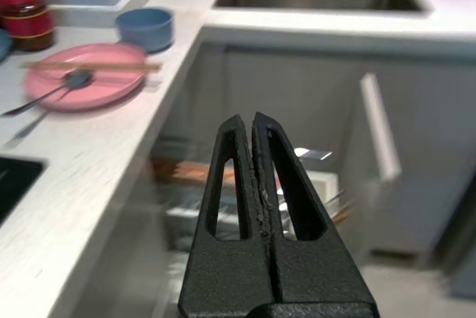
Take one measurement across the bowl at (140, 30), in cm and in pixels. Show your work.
Actual span ~ 10.2 cm
Edges: (118, 30), (172, 30)
Span in pixels = 172 - 118 = 54 px
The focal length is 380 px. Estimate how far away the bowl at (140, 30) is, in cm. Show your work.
Distance from the camera = focal length * actual span / span in pixels = 380 * 10.2 / 54 = 71.8 cm
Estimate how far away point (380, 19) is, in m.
0.816
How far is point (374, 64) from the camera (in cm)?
83.4
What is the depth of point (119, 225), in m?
0.528
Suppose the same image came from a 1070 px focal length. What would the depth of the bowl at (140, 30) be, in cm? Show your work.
Distance from the camera = focal length * actual span / span in pixels = 1070 * 10.2 / 54 = 202.1 cm
